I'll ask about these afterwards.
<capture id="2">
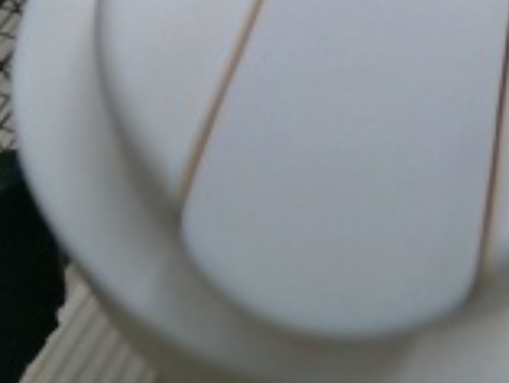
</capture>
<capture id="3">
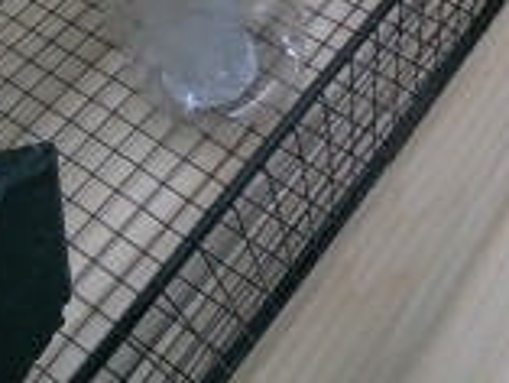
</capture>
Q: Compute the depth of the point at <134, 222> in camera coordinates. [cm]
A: 28.9
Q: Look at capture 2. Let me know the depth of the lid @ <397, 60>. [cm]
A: 5.6
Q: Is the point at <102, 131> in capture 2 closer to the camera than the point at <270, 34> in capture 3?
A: Yep.
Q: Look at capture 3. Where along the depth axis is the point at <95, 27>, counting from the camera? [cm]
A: 33.6
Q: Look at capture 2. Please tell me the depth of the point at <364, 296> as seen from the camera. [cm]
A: 4.9
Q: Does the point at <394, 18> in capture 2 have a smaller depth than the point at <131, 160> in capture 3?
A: Yep.
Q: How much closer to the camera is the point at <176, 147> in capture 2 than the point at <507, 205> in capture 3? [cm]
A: 21.7
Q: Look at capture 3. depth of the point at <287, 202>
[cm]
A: 28.4
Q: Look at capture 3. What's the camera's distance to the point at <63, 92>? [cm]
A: 32.0
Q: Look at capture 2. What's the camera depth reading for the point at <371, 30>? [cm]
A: 5.8
